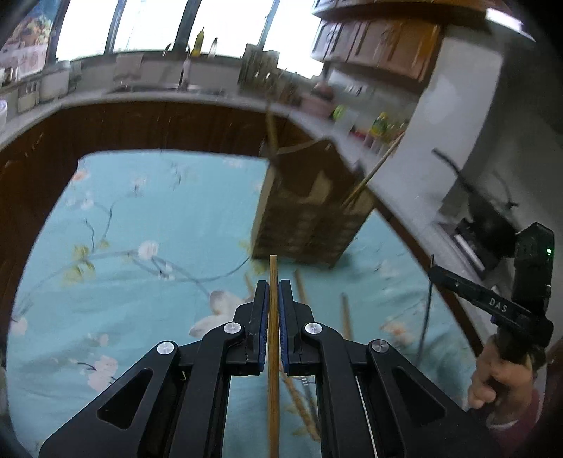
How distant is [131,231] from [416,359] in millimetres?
490

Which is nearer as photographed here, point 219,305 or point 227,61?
point 219,305

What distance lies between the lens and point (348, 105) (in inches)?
55.69

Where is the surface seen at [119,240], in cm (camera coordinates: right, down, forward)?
(-22.3, 1.3, 26.5)

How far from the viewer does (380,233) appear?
0.49 m

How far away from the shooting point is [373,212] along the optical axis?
566 millimetres

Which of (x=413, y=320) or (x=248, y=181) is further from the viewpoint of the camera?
(x=248, y=181)

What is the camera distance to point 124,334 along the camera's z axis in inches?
6.95

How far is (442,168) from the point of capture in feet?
2.07

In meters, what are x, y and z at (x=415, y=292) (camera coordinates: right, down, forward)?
(0.294, 0.126, 0.360)

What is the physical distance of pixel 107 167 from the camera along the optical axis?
14.85 inches

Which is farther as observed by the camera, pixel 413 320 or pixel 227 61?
pixel 227 61

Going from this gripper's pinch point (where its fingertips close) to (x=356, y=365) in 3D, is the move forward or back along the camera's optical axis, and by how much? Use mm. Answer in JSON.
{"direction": "back", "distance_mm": 68}

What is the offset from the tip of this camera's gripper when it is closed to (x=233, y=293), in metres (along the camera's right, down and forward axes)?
(-0.048, 0.044, 0.136)

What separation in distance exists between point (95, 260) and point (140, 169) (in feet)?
0.85

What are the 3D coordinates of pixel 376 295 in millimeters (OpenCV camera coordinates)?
(180, 110, 330)

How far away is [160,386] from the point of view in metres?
0.05

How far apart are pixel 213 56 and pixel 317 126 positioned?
1.01m

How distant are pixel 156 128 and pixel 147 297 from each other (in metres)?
1.12

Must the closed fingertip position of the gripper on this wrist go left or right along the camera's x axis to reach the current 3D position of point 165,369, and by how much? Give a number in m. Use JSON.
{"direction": "left", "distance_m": 0.034}

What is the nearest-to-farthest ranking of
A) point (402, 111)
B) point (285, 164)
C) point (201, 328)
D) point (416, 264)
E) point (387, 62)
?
point (201, 328) < point (285, 164) < point (416, 264) < point (387, 62) < point (402, 111)

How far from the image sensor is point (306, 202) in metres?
0.26

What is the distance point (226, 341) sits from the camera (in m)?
0.07

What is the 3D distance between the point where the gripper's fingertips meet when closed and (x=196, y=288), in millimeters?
160

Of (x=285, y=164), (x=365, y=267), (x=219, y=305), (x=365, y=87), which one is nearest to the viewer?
(x=219, y=305)

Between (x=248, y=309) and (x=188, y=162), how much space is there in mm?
467

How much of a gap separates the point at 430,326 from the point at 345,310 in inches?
8.15
